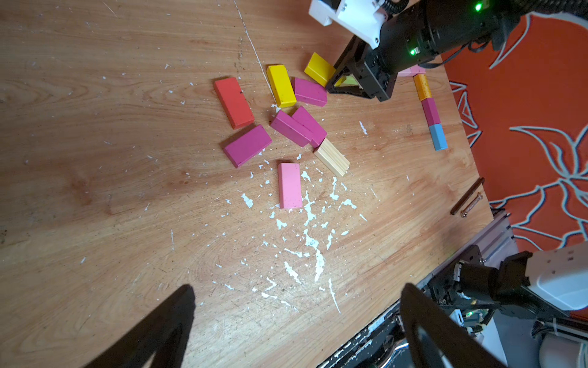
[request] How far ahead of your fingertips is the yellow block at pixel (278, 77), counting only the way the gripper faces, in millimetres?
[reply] ~278 mm.
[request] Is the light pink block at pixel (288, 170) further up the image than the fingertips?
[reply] Yes.
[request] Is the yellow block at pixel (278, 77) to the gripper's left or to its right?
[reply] Left.
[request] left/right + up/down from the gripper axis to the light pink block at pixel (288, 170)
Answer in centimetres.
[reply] 1.1 cm left and 3.5 cm down.
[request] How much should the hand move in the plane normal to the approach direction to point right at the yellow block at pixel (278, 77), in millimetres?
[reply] 27 mm left and 75 mm up.
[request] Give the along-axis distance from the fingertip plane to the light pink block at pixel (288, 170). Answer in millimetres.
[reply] ~202 mm.
